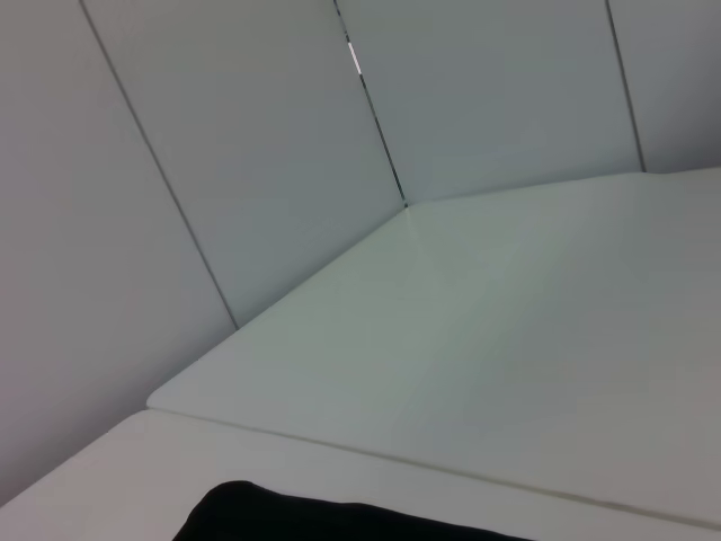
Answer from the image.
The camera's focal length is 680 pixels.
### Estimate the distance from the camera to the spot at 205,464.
631 mm.

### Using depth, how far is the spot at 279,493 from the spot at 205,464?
118 mm.

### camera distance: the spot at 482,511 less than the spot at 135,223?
Yep.

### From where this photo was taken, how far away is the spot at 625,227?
771 mm.

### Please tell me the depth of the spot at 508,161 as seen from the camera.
1020 mm.

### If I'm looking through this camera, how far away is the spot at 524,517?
424 mm.

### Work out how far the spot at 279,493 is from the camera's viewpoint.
543 mm.

